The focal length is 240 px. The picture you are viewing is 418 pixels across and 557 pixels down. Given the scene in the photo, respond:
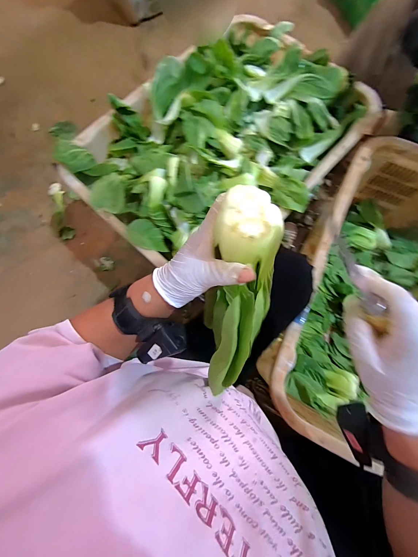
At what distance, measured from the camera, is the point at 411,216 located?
0.731m

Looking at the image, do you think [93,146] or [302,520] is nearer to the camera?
[302,520]

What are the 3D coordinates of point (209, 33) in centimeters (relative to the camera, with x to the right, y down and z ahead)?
(0.2, -121.2, 113.2)

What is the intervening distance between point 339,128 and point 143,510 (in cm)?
74.9

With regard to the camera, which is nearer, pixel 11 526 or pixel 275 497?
pixel 11 526

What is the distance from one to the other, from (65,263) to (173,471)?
847mm

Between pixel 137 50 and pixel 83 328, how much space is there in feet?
4.436

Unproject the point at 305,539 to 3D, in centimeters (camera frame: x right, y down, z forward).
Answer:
(7.9, 21.6, 21.6)

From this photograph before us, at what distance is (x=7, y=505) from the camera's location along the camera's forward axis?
0.125 metres

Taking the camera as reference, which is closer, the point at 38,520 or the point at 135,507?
the point at 38,520

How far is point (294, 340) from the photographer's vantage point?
0.470 meters

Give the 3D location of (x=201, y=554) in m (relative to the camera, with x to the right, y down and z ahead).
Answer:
(-0.005, 0.179, 0.167)

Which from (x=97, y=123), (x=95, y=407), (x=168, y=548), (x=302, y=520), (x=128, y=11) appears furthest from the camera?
(x=128, y=11)

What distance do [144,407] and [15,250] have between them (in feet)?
2.910

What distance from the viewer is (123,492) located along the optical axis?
16.1 centimetres

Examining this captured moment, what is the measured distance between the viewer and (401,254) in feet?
2.425

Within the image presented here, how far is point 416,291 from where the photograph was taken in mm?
790

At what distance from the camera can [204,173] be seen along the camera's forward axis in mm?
548

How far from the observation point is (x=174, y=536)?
0.535ft

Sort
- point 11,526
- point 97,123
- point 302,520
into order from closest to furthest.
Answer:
1. point 11,526
2. point 302,520
3. point 97,123

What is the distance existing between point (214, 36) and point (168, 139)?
1.022 m

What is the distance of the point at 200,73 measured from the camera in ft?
1.852

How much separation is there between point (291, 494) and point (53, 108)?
132.4 centimetres
